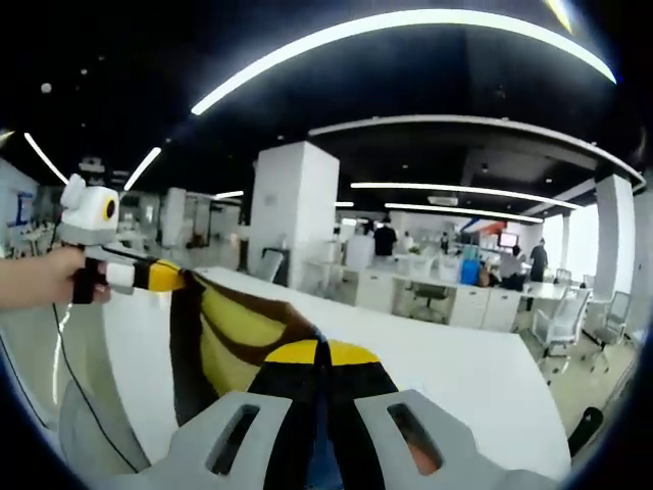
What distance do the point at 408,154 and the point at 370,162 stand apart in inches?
35.23

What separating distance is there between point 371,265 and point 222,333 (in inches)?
113.20

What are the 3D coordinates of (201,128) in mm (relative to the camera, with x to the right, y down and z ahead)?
(-2025, -1969, 2843)

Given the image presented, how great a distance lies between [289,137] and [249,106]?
87.2cm

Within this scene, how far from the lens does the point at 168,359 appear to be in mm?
470

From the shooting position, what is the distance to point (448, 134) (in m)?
2.39

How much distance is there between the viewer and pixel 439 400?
41.1cm

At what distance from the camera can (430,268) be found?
2231 millimetres

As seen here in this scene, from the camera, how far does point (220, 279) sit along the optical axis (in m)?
1.51

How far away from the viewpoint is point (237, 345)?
0.16 m

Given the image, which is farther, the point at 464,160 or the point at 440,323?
the point at 464,160

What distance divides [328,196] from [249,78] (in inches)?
95.62

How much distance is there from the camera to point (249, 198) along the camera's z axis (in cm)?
378.4

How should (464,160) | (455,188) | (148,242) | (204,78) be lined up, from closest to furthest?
(204,78), (464,160), (455,188), (148,242)

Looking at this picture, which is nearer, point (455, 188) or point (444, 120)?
point (444, 120)

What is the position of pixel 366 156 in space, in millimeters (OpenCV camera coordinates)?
(844, -1675, 3803)

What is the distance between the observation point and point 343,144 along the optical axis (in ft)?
11.06

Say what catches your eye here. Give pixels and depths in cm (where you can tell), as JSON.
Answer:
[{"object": "table", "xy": [459, 378], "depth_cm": 49.4}, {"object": "garment", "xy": [230, 342], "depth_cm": 16.7}, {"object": "thin cable", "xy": [76, 381]}]
